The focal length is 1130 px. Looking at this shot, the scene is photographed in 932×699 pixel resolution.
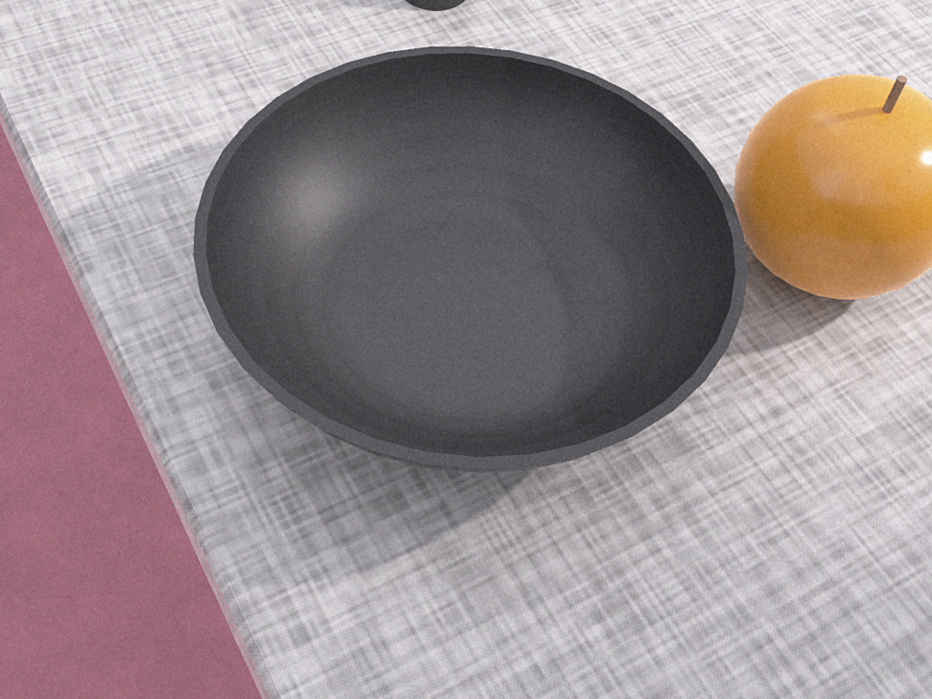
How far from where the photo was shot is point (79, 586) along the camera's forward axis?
0.994 meters

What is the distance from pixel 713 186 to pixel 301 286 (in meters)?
0.111

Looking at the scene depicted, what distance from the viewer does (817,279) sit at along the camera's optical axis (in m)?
0.295

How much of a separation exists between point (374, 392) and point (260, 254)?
0.048 m

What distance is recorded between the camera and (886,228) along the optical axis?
10.98 inches

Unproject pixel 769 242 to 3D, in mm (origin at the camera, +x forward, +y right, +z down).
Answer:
(296, 79, -28)

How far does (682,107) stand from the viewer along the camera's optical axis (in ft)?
1.184

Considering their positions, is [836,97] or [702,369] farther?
[836,97]

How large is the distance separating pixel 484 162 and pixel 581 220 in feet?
0.109

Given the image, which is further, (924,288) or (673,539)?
(924,288)

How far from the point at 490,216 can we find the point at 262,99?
8.5 cm

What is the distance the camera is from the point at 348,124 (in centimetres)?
31.6

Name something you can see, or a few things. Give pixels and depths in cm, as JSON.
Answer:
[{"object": "bowl", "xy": [470, 258], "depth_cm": 31.4}]

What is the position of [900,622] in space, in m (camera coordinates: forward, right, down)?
(0.264, 0.101, 0.064)

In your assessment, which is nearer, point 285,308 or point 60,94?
point 285,308

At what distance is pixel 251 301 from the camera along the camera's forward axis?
0.282 metres

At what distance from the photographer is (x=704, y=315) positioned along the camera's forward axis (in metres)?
0.281

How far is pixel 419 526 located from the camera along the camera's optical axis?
0.270m
